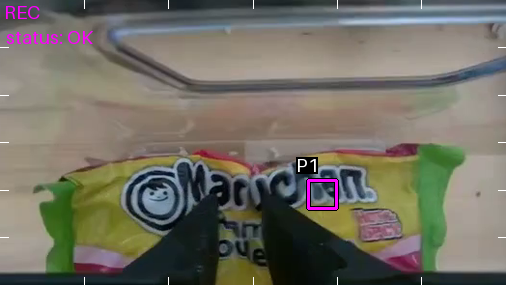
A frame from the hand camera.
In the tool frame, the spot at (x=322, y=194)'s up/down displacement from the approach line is 0.6 cm up.
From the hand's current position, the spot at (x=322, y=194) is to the right.
